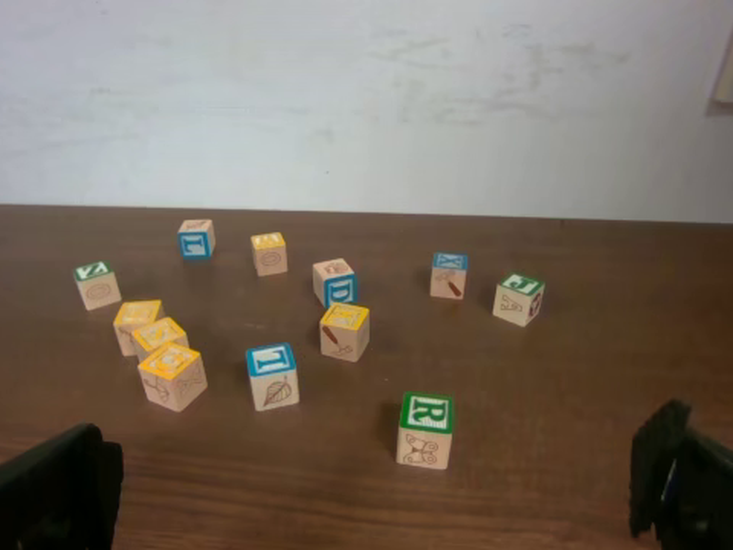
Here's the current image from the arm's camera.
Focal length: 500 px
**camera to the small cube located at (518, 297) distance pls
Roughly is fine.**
Roughly 41 centimeters.

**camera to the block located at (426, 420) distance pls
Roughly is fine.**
Roughly 28 centimeters.

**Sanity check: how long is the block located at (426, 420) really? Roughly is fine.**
It comes to about 4 centimeters.

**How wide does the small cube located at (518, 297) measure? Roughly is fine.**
roughly 4 centimeters

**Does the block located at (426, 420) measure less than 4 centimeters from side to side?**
yes

